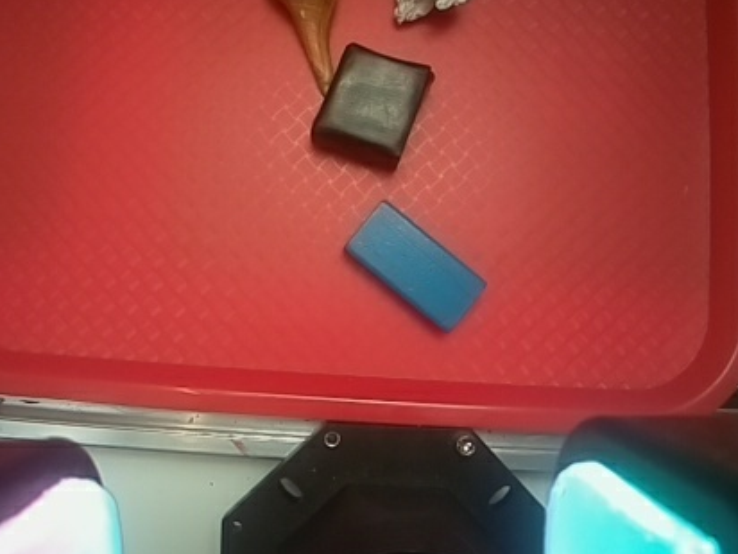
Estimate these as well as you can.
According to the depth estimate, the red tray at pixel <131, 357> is 10.7 inches from the camera.
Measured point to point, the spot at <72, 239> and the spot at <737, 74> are 13.1 inches apart.
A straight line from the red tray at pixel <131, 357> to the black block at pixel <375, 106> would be 6.4 inches long.
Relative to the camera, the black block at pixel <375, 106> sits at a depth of 10.3 inches.
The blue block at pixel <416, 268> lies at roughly 10.6 inches from the camera.
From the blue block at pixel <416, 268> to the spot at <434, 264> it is 0.3 inches.
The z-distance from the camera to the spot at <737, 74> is 11.3 inches.
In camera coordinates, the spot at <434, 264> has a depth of 10.7 inches.
